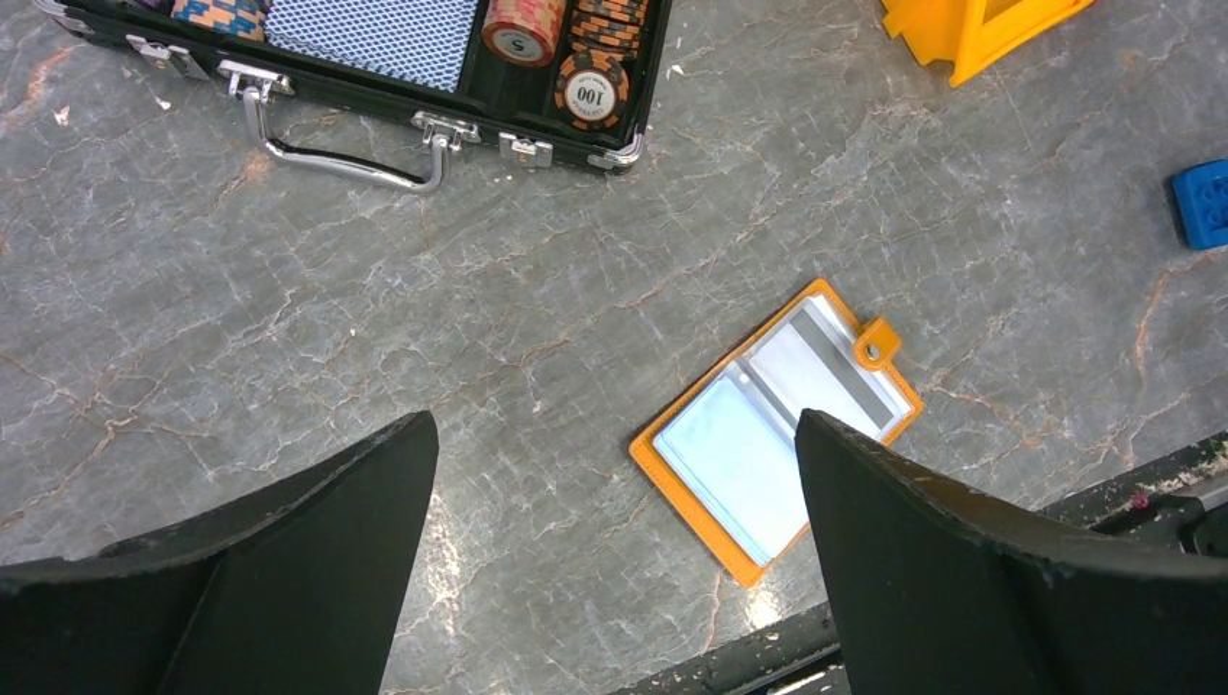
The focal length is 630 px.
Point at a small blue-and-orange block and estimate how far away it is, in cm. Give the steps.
Location: (1199, 184)
Edges: (1200, 165), (1200, 249)
Apparent span = 249 − 165 = 84 px
Real span ≈ 5.6 cm
Depth = focal length × real span / apparent span = 630 × 5.6 / 84 = 42.0 cm
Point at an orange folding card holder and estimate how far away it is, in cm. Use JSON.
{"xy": [876, 346], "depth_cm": 35.9}
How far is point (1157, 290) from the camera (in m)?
0.424
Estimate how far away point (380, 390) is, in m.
0.335
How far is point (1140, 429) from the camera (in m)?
0.411
